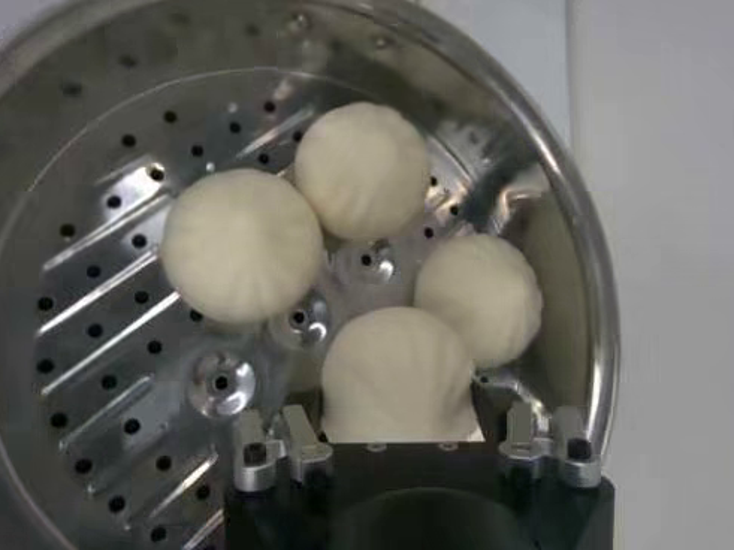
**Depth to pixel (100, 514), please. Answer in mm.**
It's 216 mm away.

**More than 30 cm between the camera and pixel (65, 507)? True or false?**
False.

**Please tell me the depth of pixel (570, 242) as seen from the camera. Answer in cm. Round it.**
I'd say 26 cm.

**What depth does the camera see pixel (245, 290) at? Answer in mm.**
It's roughly 220 mm from the lens.

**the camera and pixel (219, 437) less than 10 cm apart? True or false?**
False.

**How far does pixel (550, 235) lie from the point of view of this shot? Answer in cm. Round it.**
Roughly 27 cm from the viewpoint.

